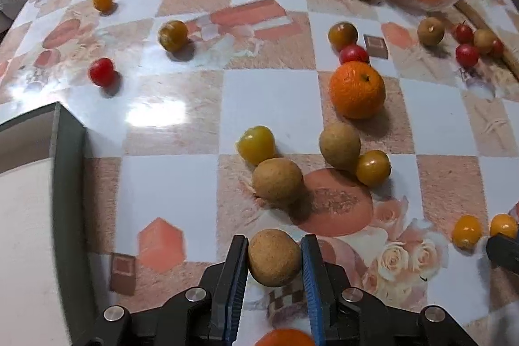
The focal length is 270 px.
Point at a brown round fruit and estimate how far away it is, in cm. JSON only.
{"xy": [273, 256], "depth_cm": 11.0}
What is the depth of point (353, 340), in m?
0.067
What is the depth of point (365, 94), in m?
0.148
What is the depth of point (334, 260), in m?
0.148
